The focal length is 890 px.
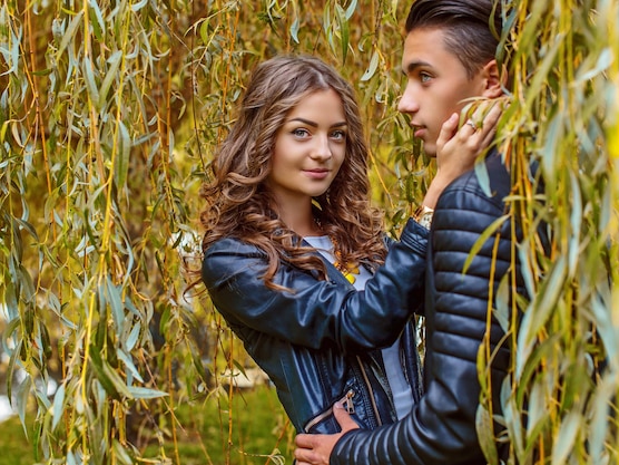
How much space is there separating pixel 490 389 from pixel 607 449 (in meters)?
0.14

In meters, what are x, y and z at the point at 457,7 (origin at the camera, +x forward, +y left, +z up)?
(1.26, -0.21, 0.32)

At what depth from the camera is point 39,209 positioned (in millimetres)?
3770

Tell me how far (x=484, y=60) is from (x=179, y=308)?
100 cm

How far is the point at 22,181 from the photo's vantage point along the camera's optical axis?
160 centimetres

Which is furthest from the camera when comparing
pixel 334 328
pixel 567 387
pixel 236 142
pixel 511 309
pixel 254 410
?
pixel 254 410

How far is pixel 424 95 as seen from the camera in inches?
50.3

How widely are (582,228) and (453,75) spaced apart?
0.38 metres

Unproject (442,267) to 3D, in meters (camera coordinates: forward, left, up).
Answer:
(1.10, -0.16, -0.04)

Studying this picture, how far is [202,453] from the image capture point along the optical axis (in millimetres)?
4297

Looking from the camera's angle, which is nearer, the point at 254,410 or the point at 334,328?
the point at 334,328

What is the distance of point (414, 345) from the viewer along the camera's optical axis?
152cm

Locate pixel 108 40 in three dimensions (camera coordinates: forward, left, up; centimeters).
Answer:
(151, 34, 32)

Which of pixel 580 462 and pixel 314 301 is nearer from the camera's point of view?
pixel 580 462

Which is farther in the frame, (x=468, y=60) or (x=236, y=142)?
(x=236, y=142)

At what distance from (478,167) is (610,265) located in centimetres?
18

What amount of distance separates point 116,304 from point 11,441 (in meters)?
4.00

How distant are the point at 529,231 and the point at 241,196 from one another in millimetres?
726

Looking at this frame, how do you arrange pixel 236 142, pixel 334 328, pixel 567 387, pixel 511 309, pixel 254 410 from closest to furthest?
pixel 567 387 < pixel 511 309 < pixel 334 328 < pixel 236 142 < pixel 254 410

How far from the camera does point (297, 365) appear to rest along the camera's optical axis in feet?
4.53

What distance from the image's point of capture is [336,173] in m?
1.74

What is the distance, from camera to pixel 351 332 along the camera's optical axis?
4.24ft

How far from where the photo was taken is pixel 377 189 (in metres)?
3.07
